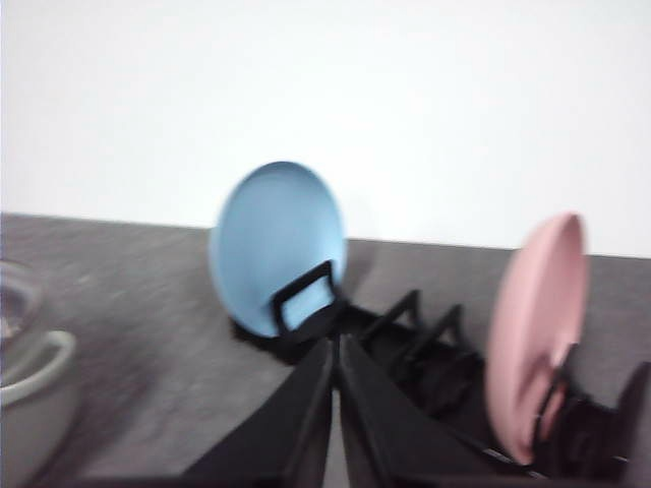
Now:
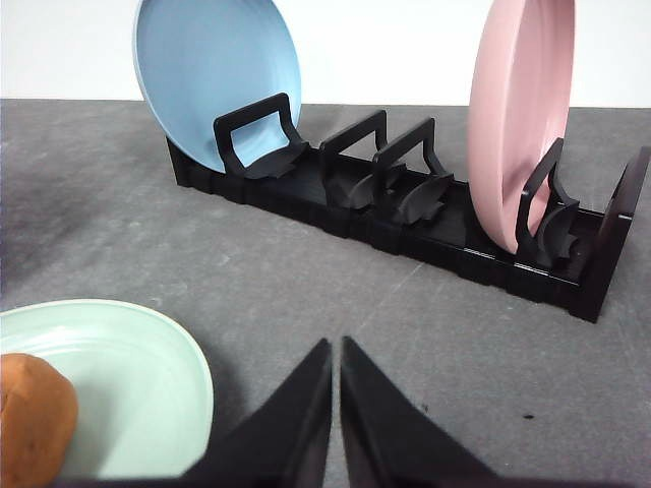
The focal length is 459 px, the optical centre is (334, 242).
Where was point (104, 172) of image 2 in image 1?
[169, 319]
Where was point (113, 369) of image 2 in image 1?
out of view
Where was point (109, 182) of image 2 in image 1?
[174, 332]
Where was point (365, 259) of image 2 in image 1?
hidden
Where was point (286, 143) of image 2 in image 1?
[330, 300]
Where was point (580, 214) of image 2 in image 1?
[593, 409]
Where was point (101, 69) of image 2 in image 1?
[168, 201]
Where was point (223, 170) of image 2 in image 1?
[273, 334]
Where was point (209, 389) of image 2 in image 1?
out of view
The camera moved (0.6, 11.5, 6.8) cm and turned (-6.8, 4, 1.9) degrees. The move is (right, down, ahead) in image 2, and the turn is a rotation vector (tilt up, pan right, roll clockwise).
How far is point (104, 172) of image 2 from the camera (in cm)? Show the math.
Match in image 1: (169, 319)
Lens distortion: small
Corrected for the turn = (169, 319) rotated by (6.8, -4, -1.9) degrees = (136, 271)
Disparity in y = 271 − 172 = 99 px
Pixels from centre = 271 − 242 = 29 px
Depth = (focal length × move down − pixels from centre × move ahead) / disparity = (459 × 11.5 − 29 × 6.8) / 99 = (5278.5 − 197.2) / 99 = 5081.3 / 99 = 51.3 cm
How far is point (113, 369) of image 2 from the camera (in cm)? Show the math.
Match in image 1: out of view, so can't triangulate
Depth ≈ 26.9 cm
